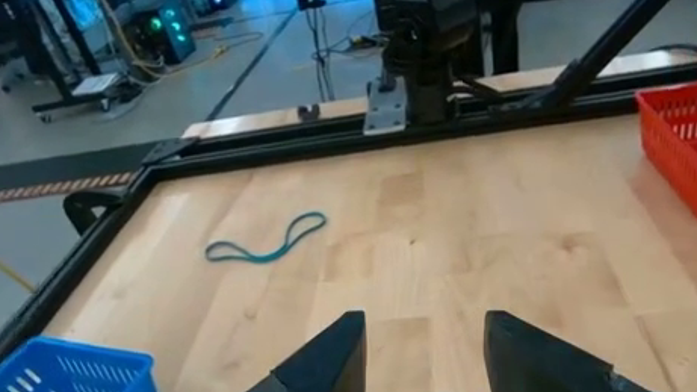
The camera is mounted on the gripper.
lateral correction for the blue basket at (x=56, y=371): left
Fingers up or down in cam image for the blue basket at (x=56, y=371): down
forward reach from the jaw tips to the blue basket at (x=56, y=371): 19.5 cm
